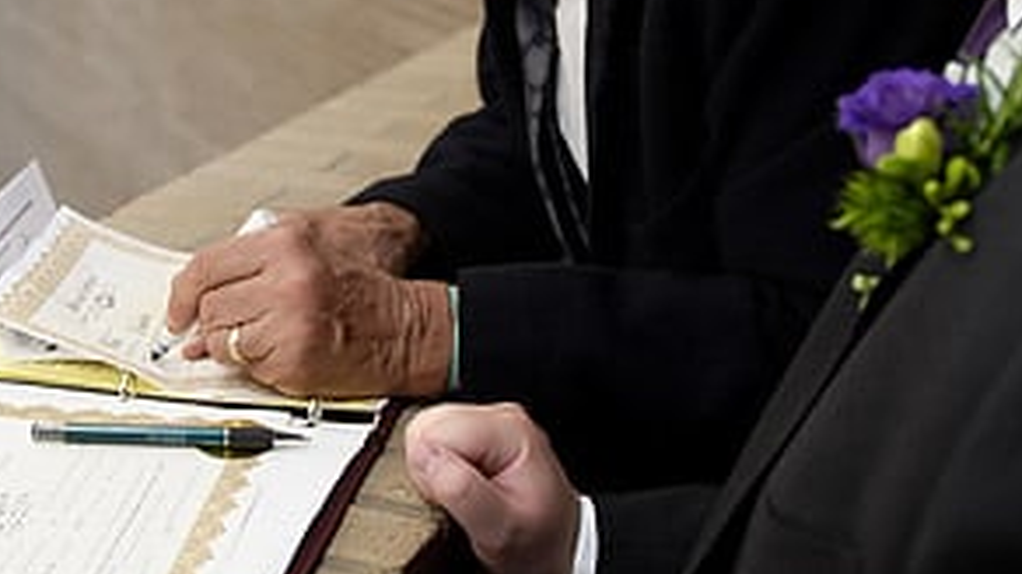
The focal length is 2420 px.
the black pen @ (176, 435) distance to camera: 113 centimetres
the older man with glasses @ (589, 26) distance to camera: 131 centimetres
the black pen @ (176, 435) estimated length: 13 centimetres
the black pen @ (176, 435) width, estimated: 1 centimetre
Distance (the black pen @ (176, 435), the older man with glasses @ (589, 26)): 34 centimetres
